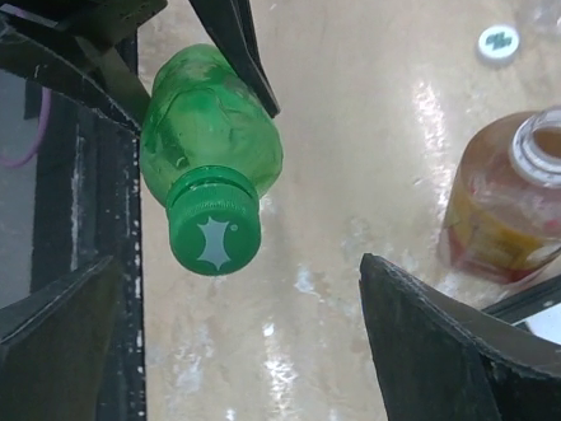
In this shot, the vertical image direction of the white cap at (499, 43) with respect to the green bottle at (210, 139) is up.
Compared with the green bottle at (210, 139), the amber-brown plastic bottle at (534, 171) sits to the right in the photo.
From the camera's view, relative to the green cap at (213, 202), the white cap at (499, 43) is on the right.
